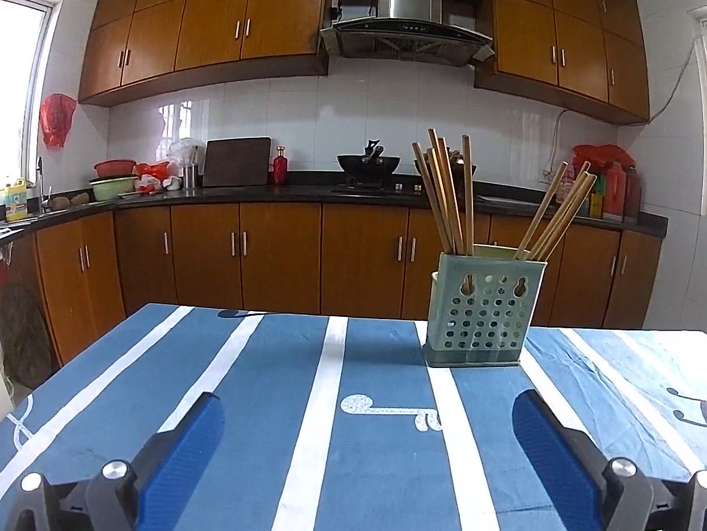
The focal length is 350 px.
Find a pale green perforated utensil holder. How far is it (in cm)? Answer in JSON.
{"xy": [477, 329], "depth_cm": 41.9}
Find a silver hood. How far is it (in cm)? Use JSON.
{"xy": [407, 28], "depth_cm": 132.3}
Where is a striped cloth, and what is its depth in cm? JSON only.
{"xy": [369, 509], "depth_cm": 22.5}
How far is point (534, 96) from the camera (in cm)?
174.4
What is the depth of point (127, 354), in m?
0.385
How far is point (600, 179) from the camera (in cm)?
177.1
